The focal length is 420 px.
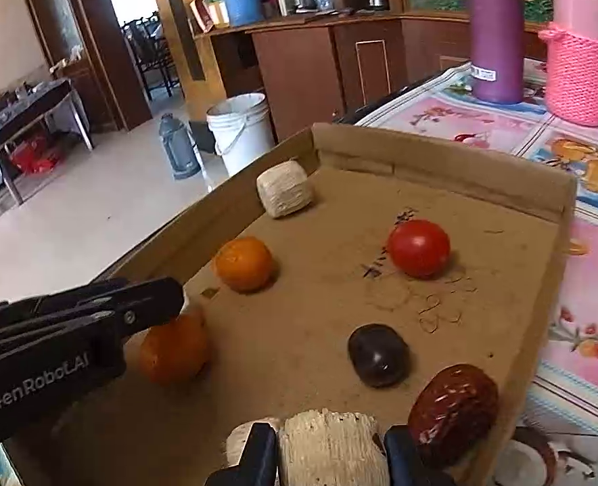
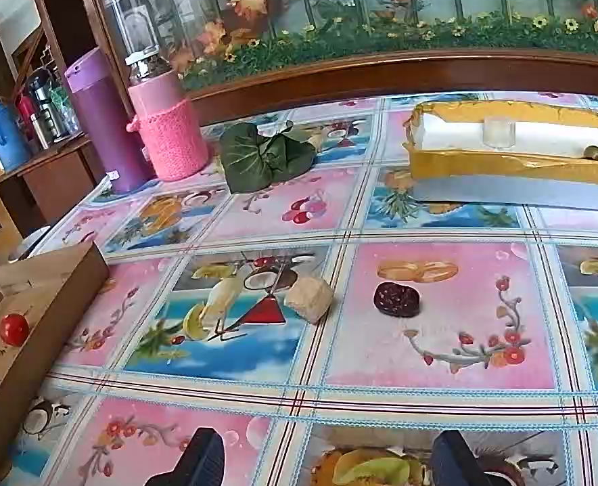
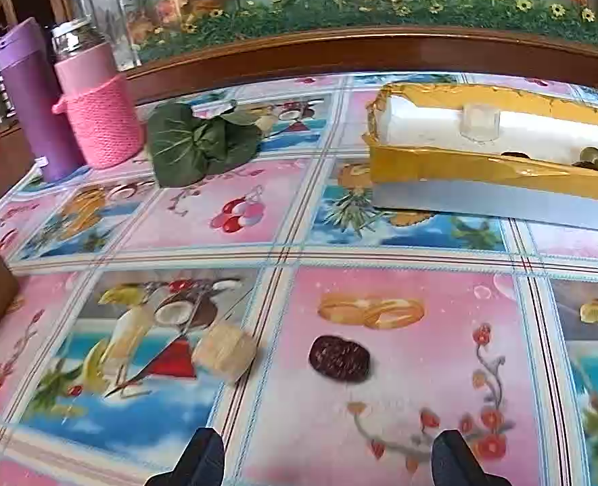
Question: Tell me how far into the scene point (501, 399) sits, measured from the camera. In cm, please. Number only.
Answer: 16

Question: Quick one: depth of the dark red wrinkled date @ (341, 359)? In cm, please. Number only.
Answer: 18

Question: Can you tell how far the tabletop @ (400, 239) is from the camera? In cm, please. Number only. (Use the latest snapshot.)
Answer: 25

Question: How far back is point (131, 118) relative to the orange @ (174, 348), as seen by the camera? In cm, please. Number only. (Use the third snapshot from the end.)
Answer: 332

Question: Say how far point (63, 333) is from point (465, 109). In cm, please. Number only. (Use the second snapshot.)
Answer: 48

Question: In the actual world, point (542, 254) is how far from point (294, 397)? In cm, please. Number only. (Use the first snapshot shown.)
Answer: 17

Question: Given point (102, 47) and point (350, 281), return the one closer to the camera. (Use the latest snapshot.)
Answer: point (350, 281)

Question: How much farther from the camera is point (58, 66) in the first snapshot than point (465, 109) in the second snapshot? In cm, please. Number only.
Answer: 328

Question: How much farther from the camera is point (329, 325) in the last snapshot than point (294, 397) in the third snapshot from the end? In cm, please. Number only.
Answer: 3

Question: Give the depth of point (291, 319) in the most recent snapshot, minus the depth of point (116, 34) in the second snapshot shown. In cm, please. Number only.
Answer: -116

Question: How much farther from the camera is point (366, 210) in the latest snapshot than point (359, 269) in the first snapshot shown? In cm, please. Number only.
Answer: 6

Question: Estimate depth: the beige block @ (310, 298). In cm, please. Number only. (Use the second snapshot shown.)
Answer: 24

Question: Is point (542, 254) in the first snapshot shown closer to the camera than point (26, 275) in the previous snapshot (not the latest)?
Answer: Yes

